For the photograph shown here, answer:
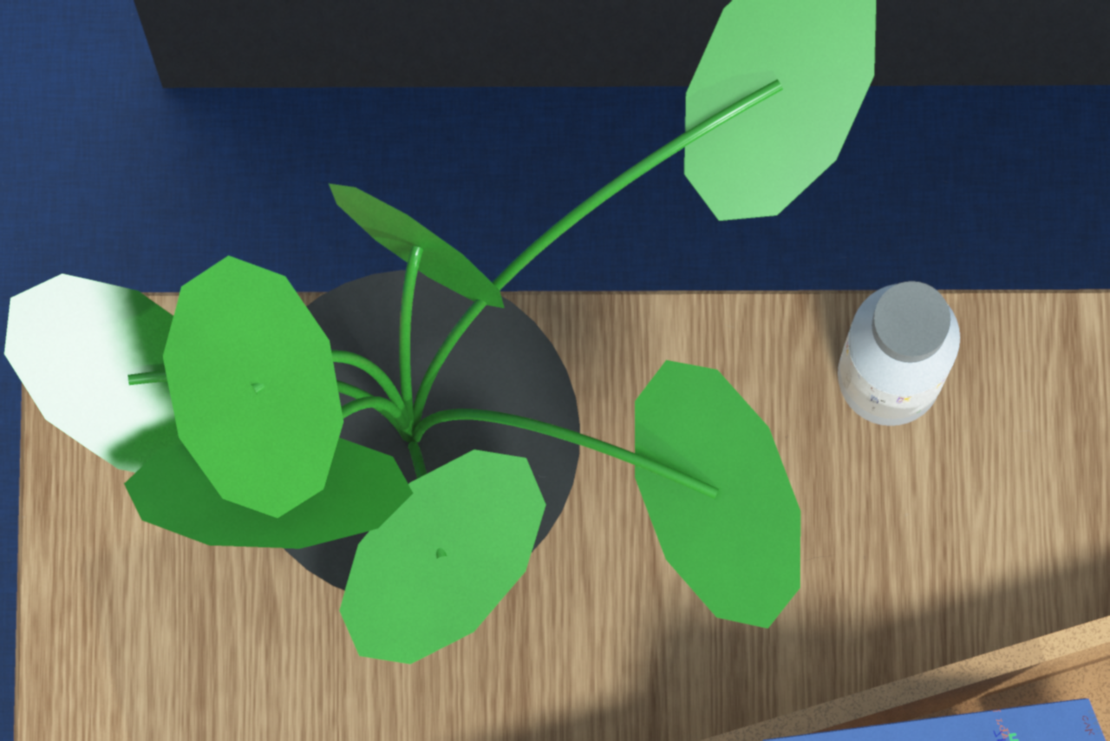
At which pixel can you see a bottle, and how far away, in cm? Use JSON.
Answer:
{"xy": [898, 353], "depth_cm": 161.9}

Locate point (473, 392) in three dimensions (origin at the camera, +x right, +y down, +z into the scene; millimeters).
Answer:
(-32, 9, 1604)

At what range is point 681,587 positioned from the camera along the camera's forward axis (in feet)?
5.606

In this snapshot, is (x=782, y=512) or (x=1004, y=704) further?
(x=1004, y=704)

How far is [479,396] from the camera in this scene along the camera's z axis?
1.604 m

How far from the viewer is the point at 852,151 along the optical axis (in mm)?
2479

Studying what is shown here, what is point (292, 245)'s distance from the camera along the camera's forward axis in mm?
2466

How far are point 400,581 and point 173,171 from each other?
97.7cm

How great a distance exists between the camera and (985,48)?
240.9cm

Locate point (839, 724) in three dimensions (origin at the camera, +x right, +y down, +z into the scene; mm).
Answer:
(112, 139, 1623)

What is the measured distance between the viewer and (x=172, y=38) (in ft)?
7.819

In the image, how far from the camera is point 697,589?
4.730 feet

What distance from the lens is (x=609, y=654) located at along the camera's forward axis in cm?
170.3

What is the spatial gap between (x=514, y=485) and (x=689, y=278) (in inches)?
37.36

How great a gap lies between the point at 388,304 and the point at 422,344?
0.021 metres

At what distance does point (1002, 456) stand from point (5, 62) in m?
0.952

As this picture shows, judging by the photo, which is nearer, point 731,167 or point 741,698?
point 731,167
